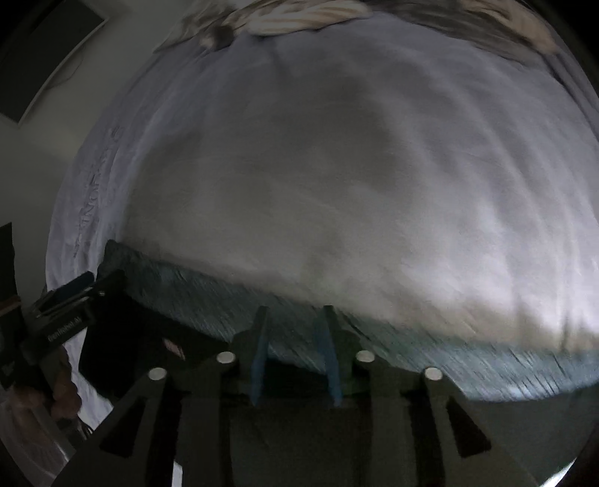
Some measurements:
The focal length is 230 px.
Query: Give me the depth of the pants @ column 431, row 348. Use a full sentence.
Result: Relative to the camera, the pants @ column 431, row 348 sit at a depth of 10.6 cm.
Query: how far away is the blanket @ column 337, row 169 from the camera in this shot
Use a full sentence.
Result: The blanket @ column 337, row 169 lies at roughly 15.0 cm from the camera.
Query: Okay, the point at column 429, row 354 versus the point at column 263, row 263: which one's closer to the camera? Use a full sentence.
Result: Of the point at column 263, row 263 and the point at column 429, row 354, the one nearer the lens is the point at column 429, row 354.
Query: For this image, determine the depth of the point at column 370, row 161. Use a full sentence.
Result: From the look of it, the point at column 370, row 161 is 14.5 cm from the camera.
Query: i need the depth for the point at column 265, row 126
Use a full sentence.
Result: In this image, the depth of the point at column 265, row 126 is roughly 17.8 cm.
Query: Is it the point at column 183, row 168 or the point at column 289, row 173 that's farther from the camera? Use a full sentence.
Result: Depth comparison of the point at column 183, row 168 and the point at column 289, row 173: the farther is the point at column 183, row 168.
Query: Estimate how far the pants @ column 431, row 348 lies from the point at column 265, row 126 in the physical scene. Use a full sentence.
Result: Between the point at column 265, row 126 and the pants @ column 431, row 348, the distance is 20.8 cm.
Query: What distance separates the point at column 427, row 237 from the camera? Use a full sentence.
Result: The z-distance from the camera to the point at column 427, row 237 is 12.5 cm.
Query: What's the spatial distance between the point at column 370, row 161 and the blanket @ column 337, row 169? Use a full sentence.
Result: Going straight from the point at column 370, row 161 to the blanket @ column 337, row 169 covers 2.4 cm.
